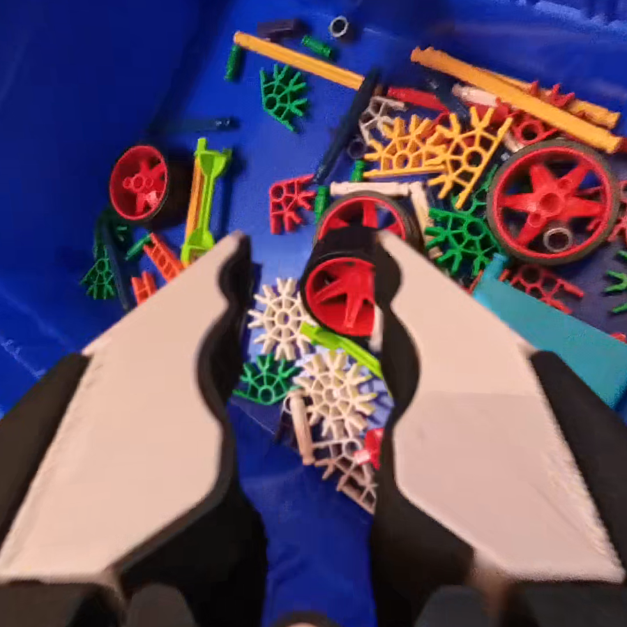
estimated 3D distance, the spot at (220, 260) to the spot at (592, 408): 7.4 cm
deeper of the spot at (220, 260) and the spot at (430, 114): the spot at (430, 114)
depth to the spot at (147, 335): 9.8 cm
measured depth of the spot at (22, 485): 7.2 cm
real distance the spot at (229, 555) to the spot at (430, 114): 20.8 cm
